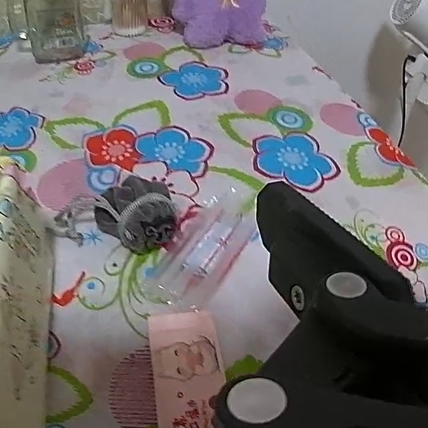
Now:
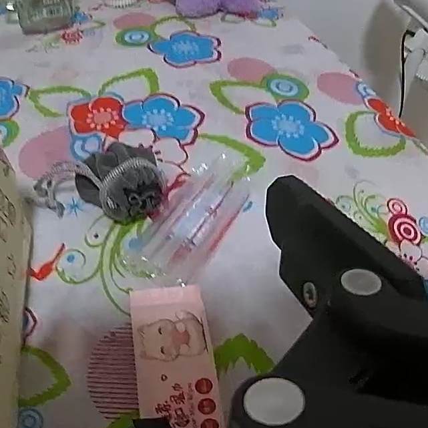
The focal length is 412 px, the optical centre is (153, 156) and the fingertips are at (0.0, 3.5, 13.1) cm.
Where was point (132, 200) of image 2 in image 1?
[149, 232]
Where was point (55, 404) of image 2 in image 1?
[79, 420]
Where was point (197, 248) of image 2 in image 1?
[209, 276]
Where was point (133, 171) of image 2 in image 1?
[149, 205]
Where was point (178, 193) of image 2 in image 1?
[191, 224]
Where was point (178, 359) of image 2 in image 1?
[193, 378]
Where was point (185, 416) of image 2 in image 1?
out of view
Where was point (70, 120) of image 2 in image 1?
[86, 152]
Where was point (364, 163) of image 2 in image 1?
[365, 193]
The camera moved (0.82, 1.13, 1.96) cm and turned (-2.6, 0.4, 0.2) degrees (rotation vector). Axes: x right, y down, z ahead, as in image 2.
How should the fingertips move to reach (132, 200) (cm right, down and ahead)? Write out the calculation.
In image 1: (149, 232)
Lens distortion: small
Without the rotation = (149, 232) rotated by (2.6, -0.4, -0.2) degrees = (146, 213)
Parallax in x = 146 − 132 = 14 px
Pixels from centre = 146 − 153 = -7 px
Depth = (focal length × move right − pixels from centre × move ahead) / parallax = (412 × 0.82 − (-7) × 1.96) / 14 = (337.84 − (-13.72)) / 14 = 351.56 / 14 = 25.1 cm
Right of the camera = (x − centre x) × depth / focal length = (132 − 153) × 25.1 / 412 = -1.3 cm
Down from the camera = (y − centre y) × depth / focal length = (200 − 156) × 25.1 / 412 = 2.7 cm
From the fingertips = (right, down, depth) − fingertips = (-1.3, 2.7, 25.1) − (0.0, 3.5, 13.1) = (-1.3, -0.8, 12.0) cm
Between the fingers? no
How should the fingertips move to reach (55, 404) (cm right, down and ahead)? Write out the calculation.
In image 1: (79, 420)
Lens distortion: too large to triangulate
Depth ≈ 17.9 cm
Right of the camera ≈ -5.1 cm
Down from the camera ≈ 12.7 cm
From the fingertips = (right, down, depth) − fingertips = (-5.1, 12.7, 17.9) − (0.0, 3.5, 13.1) = (-5.1, 9.2, 4.8) cm
Between the fingers? no
